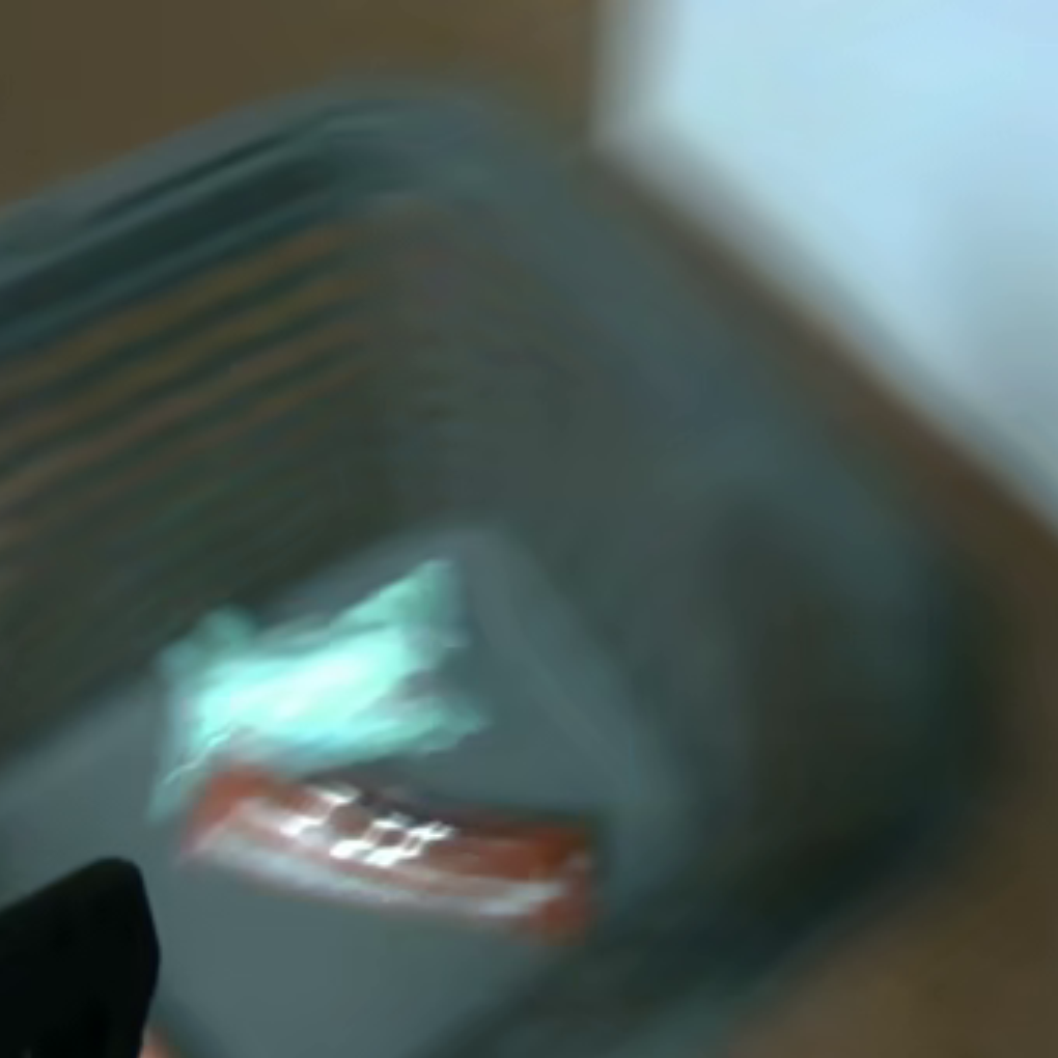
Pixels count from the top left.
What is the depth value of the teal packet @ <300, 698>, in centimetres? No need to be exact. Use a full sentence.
The camera sees the teal packet @ <300, 698> at a depth of 47 cm.
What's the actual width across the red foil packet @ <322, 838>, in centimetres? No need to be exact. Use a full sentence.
The physical width of the red foil packet @ <322, 838> comes out to 5 cm.
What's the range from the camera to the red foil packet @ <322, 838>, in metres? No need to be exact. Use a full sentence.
The z-distance from the camera to the red foil packet @ <322, 838> is 0.46 m.
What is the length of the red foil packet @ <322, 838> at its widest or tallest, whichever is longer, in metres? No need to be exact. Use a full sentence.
Taking its longest dimension, the red foil packet @ <322, 838> measures about 0.19 m.
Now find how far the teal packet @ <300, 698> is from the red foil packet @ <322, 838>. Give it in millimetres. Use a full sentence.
The red foil packet @ <322, 838> and the teal packet @ <300, 698> are 65 mm apart.
